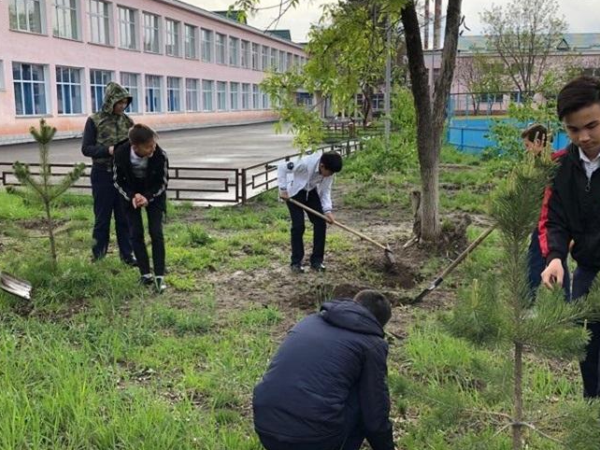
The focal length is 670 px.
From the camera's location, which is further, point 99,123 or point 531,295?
point 99,123

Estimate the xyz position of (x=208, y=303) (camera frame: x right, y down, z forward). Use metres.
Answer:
(-0.75, 0.65, 5.56)

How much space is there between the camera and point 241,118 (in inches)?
2064

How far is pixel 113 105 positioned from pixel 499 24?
3521cm

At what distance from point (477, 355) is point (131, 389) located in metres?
2.07

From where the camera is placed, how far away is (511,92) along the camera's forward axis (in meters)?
31.1

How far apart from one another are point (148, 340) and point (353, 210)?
636 centimetres

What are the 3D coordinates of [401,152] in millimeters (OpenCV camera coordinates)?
(1868, -1332, 12367)

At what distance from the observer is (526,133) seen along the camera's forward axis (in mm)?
5201

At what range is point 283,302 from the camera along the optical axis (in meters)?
5.70

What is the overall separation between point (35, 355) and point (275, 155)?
58.0 ft

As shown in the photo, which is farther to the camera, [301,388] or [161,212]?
[161,212]

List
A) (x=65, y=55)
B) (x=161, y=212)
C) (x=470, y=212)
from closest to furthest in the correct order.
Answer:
(x=161, y=212)
(x=470, y=212)
(x=65, y=55)

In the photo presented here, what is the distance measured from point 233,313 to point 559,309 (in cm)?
342

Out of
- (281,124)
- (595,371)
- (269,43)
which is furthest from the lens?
(269,43)

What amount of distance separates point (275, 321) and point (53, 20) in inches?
1072

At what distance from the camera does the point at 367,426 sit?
2761mm

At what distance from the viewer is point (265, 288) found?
6160 millimetres

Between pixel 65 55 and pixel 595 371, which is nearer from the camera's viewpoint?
pixel 595 371

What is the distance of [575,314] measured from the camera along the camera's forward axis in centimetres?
226

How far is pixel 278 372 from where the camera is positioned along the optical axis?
2723 mm

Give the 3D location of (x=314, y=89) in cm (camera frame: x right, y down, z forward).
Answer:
(16, -148, 732)

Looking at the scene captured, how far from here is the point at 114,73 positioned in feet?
110
